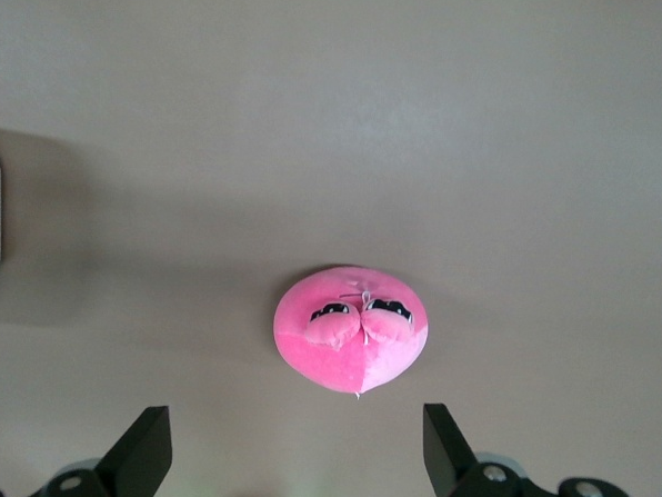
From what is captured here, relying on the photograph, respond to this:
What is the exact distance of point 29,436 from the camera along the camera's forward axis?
0.620 metres

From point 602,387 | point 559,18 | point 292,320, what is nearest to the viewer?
point 292,320

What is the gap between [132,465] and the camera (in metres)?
0.118

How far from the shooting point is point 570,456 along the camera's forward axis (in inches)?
26.75

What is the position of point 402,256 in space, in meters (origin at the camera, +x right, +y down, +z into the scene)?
(0.098, 0.011, 0.591)

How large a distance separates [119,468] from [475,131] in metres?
0.551

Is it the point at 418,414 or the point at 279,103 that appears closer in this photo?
the point at 279,103

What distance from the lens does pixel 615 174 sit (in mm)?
581

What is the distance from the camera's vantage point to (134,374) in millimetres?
607

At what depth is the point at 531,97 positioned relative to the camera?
1.815 ft

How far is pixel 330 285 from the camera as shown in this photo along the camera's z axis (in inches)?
19.92

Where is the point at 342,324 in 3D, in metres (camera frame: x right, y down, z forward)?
(0.011, 0.073, 0.416)

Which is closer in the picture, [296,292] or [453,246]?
[296,292]

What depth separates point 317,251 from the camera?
58.4 cm

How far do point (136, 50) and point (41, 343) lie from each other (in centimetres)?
41.5

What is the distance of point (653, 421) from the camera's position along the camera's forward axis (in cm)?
67.3

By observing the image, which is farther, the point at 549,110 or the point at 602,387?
the point at 602,387

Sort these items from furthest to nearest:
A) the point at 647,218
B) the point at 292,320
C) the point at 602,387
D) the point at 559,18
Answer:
the point at 602,387, the point at 647,218, the point at 559,18, the point at 292,320

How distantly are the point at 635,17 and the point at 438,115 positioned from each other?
26.8 cm

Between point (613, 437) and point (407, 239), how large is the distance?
1.554ft

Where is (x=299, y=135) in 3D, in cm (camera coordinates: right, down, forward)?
(-4.0, -14.4, 54.9)

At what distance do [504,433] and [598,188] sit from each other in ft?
1.273

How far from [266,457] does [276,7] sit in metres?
0.625
